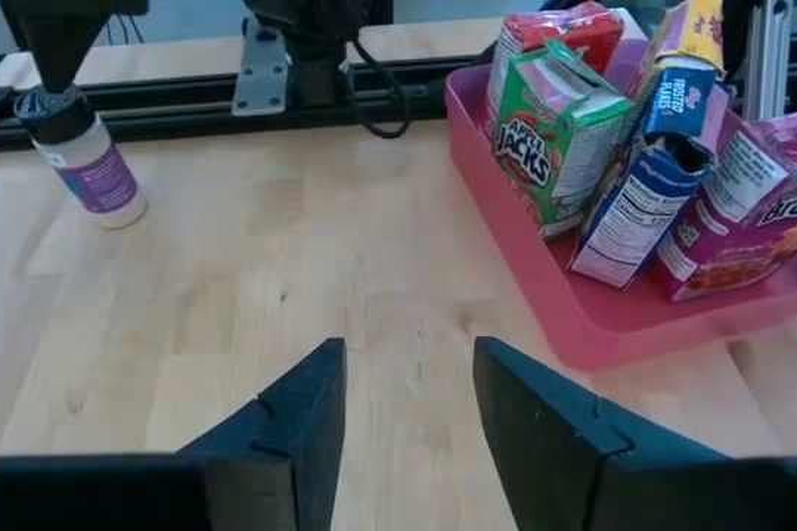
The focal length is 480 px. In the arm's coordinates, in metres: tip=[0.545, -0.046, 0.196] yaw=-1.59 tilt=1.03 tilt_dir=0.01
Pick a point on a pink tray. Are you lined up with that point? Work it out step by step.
Pink tray: at (595, 332)
Where the gripper would land, going straight down: (399, 523)
Error right in the picture ≈ 0.107 m
Error up in the picture ≈ 0.079 m
Picture right, in the arm's axes = (cos(yaw), sin(yaw)) = (cos(-1.59), sin(-1.59)) = (-0.019, -1.000)
Picture up, in the arm's axes = (-sin(yaw), cos(yaw)) = (1.000, -0.019)
Move = error right × picture right + error up × picture up = 0.107 × (-0.019, -1.000) + 0.079 × (1.000, -0.019) = (0.077, -0.109) m
Goal = tip + move = (0.545, -0.046) + (0.077, -0.109) = (0.622, -0.155) m
Length of the move = √(0.077² + (-0.109)²) = 0.133 m
Lined up (within 0.02 m)? 0.133 ≥ 0.02, so no
